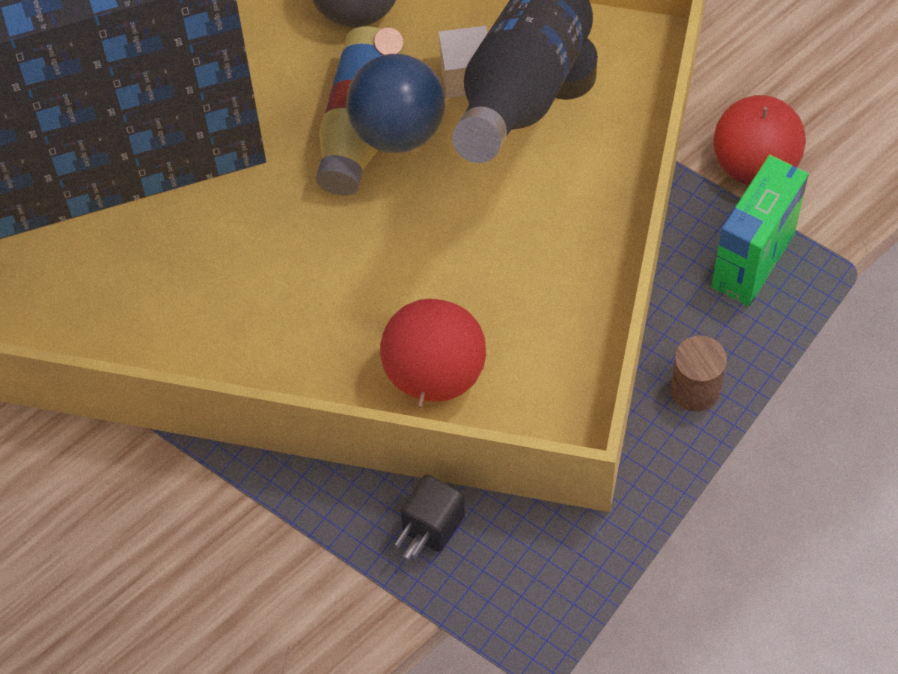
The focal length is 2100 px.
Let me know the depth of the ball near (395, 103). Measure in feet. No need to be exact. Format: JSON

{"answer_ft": 5}

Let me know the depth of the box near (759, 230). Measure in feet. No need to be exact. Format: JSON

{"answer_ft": 4}

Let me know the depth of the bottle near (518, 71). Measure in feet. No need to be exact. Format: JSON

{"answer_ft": 4}

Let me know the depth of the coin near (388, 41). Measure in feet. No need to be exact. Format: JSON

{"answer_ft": 5}

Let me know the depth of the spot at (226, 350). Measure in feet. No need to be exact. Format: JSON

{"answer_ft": 5}

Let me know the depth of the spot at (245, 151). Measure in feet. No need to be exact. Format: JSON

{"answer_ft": 5}

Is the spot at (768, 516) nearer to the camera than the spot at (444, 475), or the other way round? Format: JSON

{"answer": "spot at (444, 475)"}

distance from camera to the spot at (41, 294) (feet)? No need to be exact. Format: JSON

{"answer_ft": 5}

